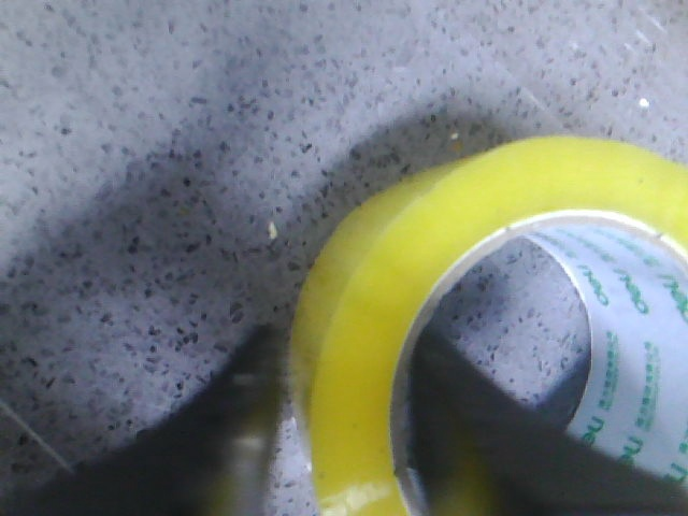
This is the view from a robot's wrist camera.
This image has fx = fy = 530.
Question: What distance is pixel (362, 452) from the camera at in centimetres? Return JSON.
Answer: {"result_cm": 9.8}

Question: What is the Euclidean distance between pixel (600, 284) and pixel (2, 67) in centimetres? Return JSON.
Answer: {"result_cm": 16.0}

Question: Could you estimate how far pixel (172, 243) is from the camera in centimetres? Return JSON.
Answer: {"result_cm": 13.2}

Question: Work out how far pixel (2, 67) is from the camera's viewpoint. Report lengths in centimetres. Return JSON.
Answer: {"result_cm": 12.3}

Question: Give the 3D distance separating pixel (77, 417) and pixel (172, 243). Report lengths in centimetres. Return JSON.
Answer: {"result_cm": 4.7}

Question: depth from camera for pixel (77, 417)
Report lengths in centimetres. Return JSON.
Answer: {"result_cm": 13.0}

